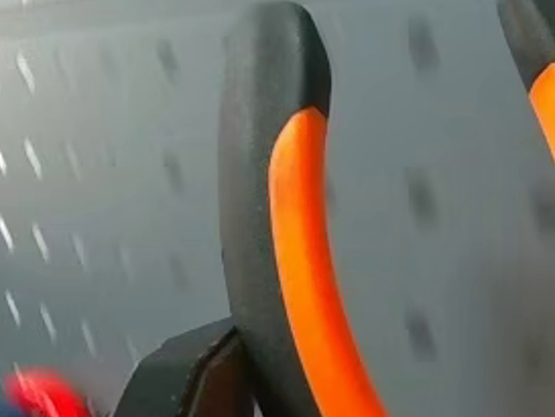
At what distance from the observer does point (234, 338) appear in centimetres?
8.9

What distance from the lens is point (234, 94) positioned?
0.093 m

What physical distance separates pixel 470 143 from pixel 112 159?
100 millimetres

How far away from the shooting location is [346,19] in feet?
0.454

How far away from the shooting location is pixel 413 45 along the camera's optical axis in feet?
0.422

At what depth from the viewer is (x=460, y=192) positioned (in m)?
0.124

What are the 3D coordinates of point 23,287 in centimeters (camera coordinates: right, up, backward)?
(-7.1, -2.3, -24.1)

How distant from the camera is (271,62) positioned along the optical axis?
9.2 centimetres

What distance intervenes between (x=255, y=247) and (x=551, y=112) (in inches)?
1.50

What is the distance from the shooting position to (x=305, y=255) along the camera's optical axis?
8.6 centimetres

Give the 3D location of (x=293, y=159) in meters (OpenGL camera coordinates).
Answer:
(0.002, 0.005, -0.088)

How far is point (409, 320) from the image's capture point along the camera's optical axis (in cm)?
13.5

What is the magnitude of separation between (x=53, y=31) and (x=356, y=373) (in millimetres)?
151

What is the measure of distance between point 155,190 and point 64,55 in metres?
0.046

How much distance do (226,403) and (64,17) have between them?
144 millimetres

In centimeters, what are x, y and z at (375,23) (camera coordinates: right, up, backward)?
(1.6, 3.0, -13.4)

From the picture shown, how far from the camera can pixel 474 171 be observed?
122mm

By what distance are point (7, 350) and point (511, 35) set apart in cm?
20.3
